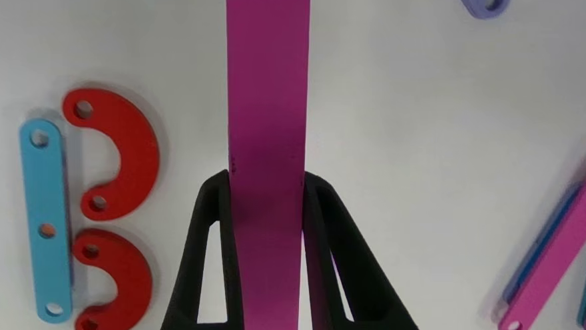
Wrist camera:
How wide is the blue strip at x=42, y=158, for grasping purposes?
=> I'd estimate 2 cm.
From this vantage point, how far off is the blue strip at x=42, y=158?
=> 22 cm from the camera.
